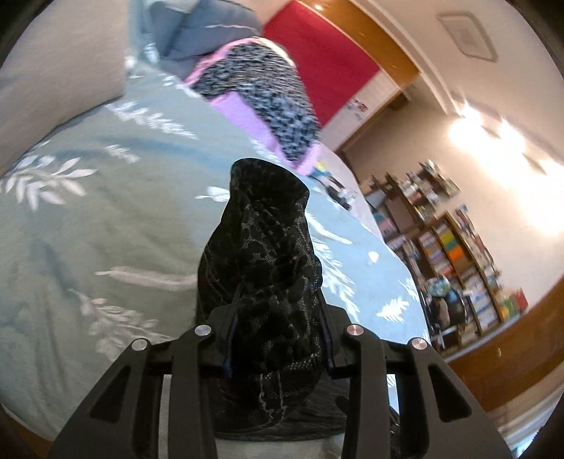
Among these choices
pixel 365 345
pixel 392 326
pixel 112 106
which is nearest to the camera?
pixel 365 345

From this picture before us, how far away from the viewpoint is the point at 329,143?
3.647 metres

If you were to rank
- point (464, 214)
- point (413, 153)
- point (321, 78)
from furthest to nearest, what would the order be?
point (413, 153)
point (321, 78)
point (464, 214)

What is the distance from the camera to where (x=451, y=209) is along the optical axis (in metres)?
2.325

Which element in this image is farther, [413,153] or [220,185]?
[413,153]

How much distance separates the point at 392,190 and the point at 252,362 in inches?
155.59

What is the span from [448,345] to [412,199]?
2086 mm

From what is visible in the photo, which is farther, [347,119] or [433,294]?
[347,119]

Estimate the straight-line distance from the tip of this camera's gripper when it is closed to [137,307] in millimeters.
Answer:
185

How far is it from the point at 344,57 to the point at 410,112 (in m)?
2.713

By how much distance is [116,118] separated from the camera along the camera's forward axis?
0.308 meters

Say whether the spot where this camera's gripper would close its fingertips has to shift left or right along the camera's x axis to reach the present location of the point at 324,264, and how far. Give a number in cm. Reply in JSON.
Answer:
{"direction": "right", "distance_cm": 12.0}

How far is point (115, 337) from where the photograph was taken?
162 millimetres

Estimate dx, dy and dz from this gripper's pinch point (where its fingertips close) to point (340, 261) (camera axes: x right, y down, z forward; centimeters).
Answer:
(18.4, 5.1, 49.5)

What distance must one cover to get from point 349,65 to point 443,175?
225.1 centimetres

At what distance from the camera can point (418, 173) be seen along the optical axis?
299.6cm

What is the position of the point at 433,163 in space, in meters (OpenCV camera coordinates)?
(2.613, -1.180, 2.850)

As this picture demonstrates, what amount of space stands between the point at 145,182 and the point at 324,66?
333.5 cm

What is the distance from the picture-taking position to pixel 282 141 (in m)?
0.948

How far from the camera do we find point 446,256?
6.751 feet

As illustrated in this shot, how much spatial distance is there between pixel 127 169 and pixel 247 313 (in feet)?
1.112

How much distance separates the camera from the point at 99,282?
0.595 ft

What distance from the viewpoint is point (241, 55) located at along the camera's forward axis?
96.8 centimetres

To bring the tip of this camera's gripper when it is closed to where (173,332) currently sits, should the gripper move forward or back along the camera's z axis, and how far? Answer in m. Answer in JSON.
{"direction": "forward", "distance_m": 0.083}

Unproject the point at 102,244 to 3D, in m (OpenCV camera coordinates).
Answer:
(-0.222, 0.015, 0.206)

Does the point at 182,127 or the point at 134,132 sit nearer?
the point at 134,132

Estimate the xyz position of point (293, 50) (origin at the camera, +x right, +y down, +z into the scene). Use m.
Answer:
(0.220, -2.676, 2.335)
